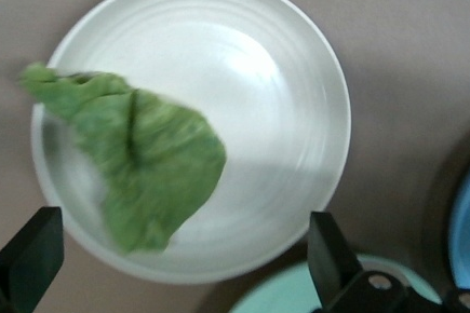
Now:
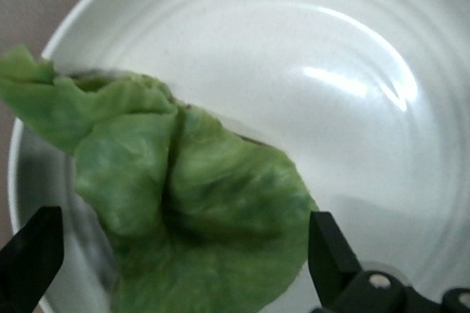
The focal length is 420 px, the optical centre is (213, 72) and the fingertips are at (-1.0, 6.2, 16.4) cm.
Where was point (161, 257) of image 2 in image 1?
[130, 179]
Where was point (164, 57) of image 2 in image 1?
[121, 60]
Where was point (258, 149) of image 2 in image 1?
[182, 110]
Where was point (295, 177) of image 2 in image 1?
[207, 126]
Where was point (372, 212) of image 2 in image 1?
[256, 143]
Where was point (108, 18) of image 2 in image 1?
[86, 41]
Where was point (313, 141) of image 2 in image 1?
[217, 103]
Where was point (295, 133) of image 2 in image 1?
[205, 99]
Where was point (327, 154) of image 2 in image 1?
[226, 110]
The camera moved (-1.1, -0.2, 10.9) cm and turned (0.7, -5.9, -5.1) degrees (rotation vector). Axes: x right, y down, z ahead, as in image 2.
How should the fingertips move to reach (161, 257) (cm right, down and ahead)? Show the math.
In image 1: (130, 179)
Lens distortion: small
Without the rotation = (130, 179) rotated by (-0.7, 5.9, 5.1) degrees = (165, 177)
Parallax in y = 177 - 257 = -80 px
Pixels from centre = 177 - 72 = 105 px
Depth = (focal length * move down - pixels from centre * move ahead) / parallax = (420 * (-0.2) - 105 * 10.9) / (-80) = (-84 - 1144.5) / (-80) = -1228.5 / (-80) = 15.4 cm
Right of the camera = (x - centre x) * depth / focal length = (161 - 213) * 15.4 / 420 = -1.9 cm
Down from the camera = (y - centre y) * depth / focal length = (257 - 72) * 15.4 / 420 = 6.8 cm
From the fingertips = (right, down, depth) - fingertips = (-1.9, 6.8, 15.4) - (-1.0, 6.2, 16.4) = (-0.9, 0.6, -1.0) cm
Between the fingers? yes
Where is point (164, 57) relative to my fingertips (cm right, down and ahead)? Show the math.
In image 1: (121, 60)
Lens distortion: small
Without the rotation = (121, 60) rotated by (-0.7, 5.9, 5.1) degrees = (167, 59)
Parallax in x = 167 - 164 = 3 px, too small to triangulate
Depth by eye ~ 16.2 cm
Right of the camera = (x - centre x) * depth / focal length = (164 - 213) * 16.2 / 420 = -1.9 cm
Down from the camera = (y - centre y) * depth / focal length = (57 - 72) * 16.2 / 420 = -0.6 cm
From the fingertips = (right, down, depth) - fingertips = (-1.9, -0.6, 16.2) - (-1.0, 6.2, 16.4) = (-0.9, -6.8, -0.2) cm
Between the fingers? no
